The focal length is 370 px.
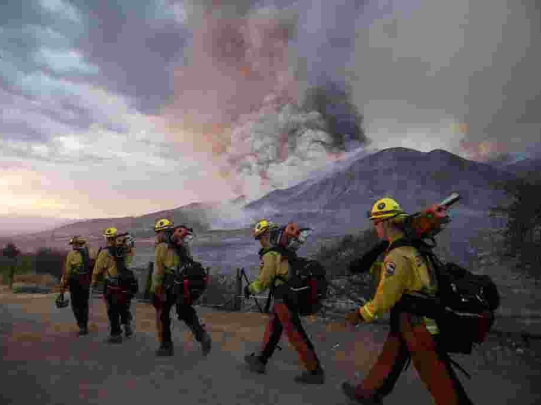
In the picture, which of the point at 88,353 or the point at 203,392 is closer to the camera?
the point at 203,392

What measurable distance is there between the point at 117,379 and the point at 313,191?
4612 cm

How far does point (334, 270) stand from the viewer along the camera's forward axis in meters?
12.6

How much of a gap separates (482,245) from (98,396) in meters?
17.5

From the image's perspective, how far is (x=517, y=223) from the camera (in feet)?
40.6

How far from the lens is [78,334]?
6.38 m

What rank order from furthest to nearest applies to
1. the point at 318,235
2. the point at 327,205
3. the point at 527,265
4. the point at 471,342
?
the point at 327,205, the point at 318,235, the point at 527,265, the point at 471,342

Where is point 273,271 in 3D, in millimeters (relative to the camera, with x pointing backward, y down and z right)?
(-4268, 785, 32)

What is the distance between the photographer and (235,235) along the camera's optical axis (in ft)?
107

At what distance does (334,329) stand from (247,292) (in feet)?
9.31

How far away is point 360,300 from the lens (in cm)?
926

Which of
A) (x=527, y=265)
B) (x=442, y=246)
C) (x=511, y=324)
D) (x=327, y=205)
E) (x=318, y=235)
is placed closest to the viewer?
(x=511, y=324)

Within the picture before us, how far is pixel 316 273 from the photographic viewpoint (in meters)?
4.18

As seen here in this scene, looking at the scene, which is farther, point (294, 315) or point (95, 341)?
point (95, 341)

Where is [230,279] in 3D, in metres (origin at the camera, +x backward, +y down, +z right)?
(-15.07, 3.12, -1.64)

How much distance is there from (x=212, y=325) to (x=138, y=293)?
503cm

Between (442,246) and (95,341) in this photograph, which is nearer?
(95,341)

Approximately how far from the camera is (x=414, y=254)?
2990 mm

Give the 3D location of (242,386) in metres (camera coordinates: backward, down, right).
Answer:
(-4.03, 1.99, -0.30)

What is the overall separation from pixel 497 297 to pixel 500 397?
6.62ft

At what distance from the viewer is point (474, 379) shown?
4.64 metres

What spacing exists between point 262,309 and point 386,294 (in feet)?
23.0

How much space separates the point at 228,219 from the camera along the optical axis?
47.0 m
